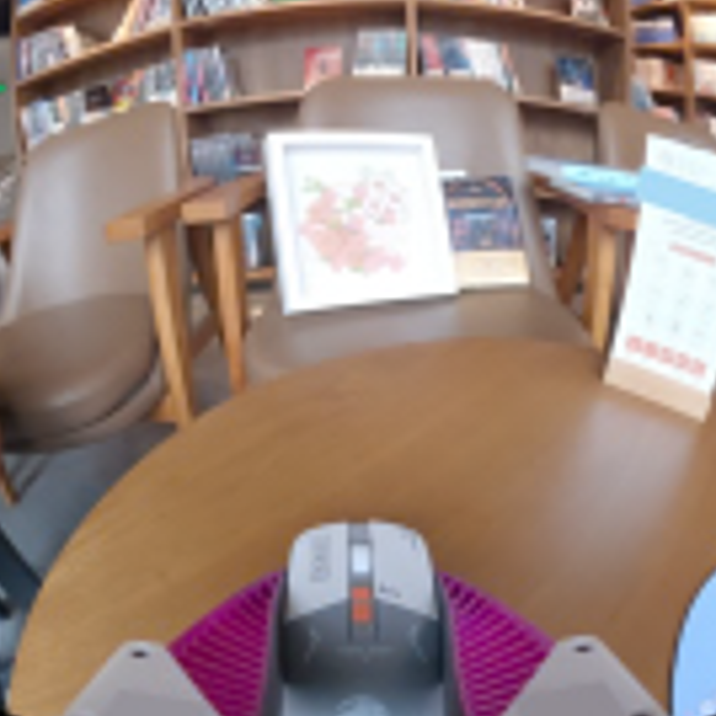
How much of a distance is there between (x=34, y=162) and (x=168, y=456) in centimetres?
98.9

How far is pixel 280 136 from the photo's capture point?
0.66 meters

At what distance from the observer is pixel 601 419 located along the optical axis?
0.33 m

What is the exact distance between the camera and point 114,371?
2.066 ft

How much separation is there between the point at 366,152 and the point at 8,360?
711 mm

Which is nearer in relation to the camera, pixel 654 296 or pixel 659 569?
pixel 659 569

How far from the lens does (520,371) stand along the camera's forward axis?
1.283 ft

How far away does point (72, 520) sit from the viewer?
89.0cm

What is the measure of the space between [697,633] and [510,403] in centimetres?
22.5

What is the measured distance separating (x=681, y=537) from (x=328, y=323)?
21.24 inches

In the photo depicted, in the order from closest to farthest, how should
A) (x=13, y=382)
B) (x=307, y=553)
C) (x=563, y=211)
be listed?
(x=307, y=553), (x=13, y=382), (x=563, y=211)

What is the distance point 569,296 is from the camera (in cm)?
106.6

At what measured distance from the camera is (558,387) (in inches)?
14.51

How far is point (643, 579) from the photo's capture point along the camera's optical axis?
0.20 m

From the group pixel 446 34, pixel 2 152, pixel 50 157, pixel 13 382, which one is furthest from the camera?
pixel 2 152

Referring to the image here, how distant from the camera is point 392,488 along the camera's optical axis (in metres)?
0.28

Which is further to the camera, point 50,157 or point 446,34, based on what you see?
point 446,34

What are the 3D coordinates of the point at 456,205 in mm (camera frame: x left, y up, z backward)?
(-175, 276, -799)

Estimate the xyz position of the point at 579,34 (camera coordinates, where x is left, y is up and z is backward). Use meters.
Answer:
(-0.912, 1.390, -1.426)

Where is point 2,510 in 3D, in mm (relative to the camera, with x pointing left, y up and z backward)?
(930, -369, -898)

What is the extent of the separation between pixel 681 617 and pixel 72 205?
3.814 feet

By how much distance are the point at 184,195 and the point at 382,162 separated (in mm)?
321
